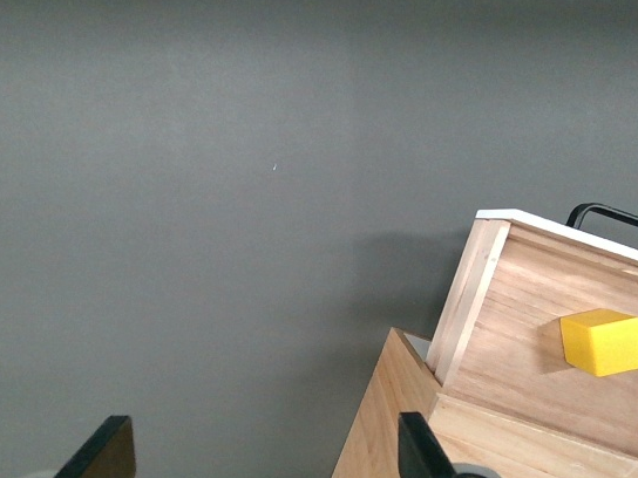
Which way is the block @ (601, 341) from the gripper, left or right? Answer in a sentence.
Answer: From the hand's current position, the block @ (601, 341) is to the right.
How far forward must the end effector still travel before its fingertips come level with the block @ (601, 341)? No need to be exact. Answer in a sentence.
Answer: Measured along the approach axis, the fingertips are short of the block @ (601, 341) by 10 inches.
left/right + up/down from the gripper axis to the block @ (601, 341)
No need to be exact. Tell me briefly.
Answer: Shift 12 inches to the right and 1 inch down.
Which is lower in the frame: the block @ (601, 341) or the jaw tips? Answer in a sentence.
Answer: In the frame, the jaw tips appear lower than the block @ (601, 341).
